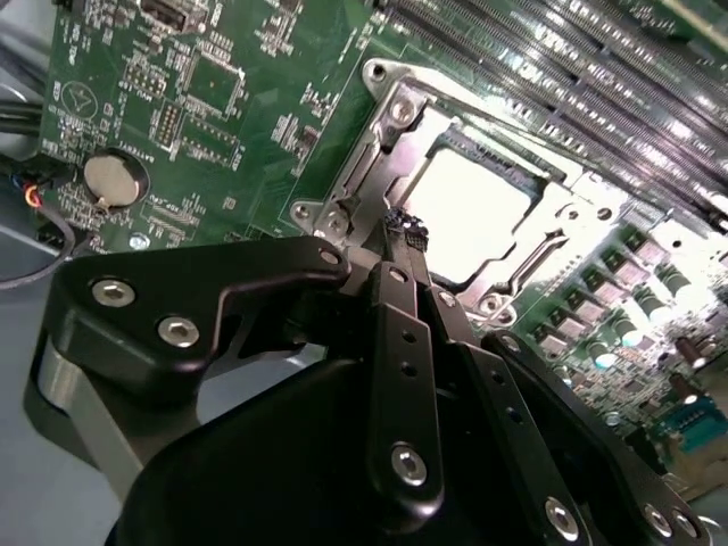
As seen in the photo, which lies farther from the camera: the point at <696, 333> or the point at <719, 149>?
Answer: point at <696, 333>
Where along the depth axis is the point at <407, 281>, counting from the camera? Use inches. Just the number.
Answer: 4.7
Compute the depth of the point at <477, 258> in camera coordinates. Use inches. Just the number.
Answer: 6.6
how far apart the point at <477, 258> and the point at <692, 67>
Use inches. Just the number.
Answer: 3.4
Say how far the point at <185, 164> is from the point at <696, 333>. Use inches. Just the number.
Answer: 8.5
